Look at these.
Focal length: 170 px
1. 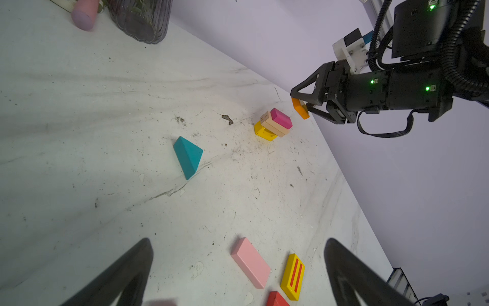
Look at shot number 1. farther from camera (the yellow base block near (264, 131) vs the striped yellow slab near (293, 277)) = The yellow base block.
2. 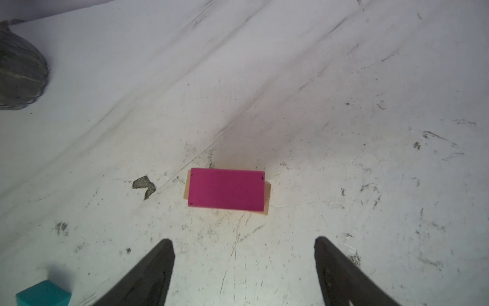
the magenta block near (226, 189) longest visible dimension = 0.059m.
